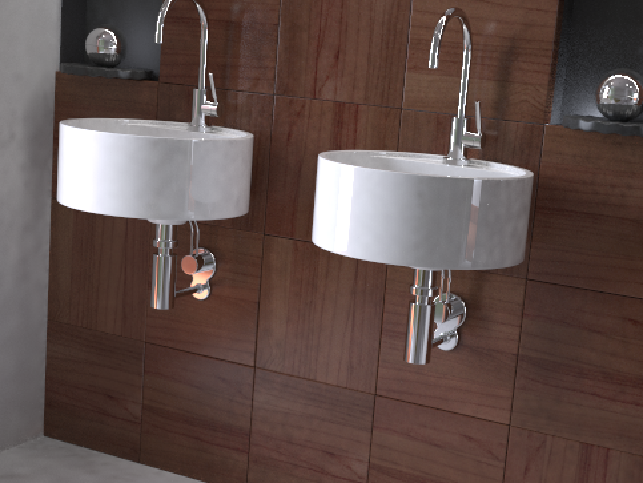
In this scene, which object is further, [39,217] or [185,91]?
[39,217]

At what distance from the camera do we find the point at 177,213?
240 cm

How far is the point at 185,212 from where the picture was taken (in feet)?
7.91

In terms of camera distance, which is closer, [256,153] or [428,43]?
[428,43]

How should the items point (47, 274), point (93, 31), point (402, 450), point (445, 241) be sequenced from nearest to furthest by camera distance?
point (445, 241), point (402, 450), point (93, 31), point (47, 274)

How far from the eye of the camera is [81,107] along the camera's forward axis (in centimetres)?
292

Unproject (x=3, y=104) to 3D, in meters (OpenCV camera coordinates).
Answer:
(-0.75, -0.32, 2.81)

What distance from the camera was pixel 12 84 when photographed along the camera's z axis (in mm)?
2822

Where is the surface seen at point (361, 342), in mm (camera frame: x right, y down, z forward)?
(89, 226, 2626)

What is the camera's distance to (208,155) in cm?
241

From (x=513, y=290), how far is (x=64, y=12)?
4.35 ft

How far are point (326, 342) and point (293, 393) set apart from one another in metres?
0.15

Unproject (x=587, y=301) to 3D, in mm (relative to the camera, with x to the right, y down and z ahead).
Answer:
(536, 121, 2369)

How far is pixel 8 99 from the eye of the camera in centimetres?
282

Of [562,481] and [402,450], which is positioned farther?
[402,450]

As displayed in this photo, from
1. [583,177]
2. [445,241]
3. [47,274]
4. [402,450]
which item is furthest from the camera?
[47,274]

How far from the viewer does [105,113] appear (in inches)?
114

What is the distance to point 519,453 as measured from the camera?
8.12ft

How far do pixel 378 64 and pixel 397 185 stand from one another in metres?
0.52

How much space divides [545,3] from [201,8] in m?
0.76

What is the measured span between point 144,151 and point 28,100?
643 millimetres

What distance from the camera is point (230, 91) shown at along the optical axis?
2713mm

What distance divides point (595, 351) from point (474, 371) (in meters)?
0.27
